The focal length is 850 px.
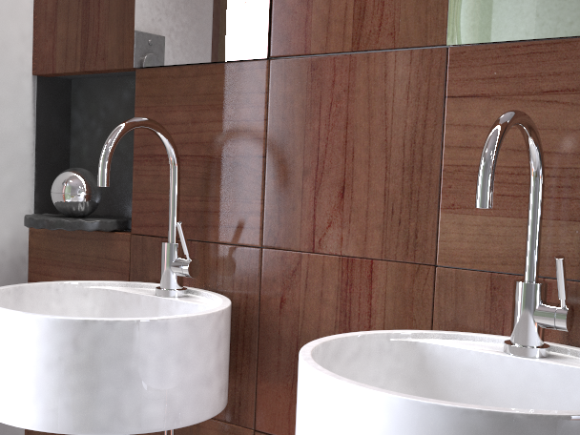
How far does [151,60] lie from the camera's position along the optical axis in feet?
5.16

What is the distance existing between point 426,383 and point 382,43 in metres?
0.51

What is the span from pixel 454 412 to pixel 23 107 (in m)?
1.27

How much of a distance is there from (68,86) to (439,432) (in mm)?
1330

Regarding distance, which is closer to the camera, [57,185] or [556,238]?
[556,238]

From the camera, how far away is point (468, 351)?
1150 millimetres

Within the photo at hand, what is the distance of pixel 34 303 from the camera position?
4.86 ft

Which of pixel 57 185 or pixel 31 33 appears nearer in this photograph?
pixel 57 185

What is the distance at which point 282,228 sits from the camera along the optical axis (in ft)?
4.65

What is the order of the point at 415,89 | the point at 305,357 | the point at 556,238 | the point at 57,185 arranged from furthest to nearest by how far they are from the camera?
the point at 57,185 > the point at 415,89 > the point at 556,238 > the point at 305,357

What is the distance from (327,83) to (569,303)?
1.62 feet

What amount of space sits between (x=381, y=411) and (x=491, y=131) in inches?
14.1

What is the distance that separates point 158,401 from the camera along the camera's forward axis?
1203 millimetres

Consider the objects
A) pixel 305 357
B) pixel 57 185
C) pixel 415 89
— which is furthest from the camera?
pixel 57 185

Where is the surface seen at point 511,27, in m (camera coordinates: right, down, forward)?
(0.30, -0.26, 1.19)

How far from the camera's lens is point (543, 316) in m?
1.11

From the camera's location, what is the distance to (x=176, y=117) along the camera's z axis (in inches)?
60.8

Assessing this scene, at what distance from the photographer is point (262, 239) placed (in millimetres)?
1439

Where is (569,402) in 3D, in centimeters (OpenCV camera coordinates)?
(34, 23, 108)

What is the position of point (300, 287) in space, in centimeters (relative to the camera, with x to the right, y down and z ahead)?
(2, 12, 140)

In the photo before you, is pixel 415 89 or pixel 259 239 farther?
pixel 259 239

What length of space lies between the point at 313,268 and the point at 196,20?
496 mm

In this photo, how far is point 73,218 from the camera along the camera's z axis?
1.65 metres
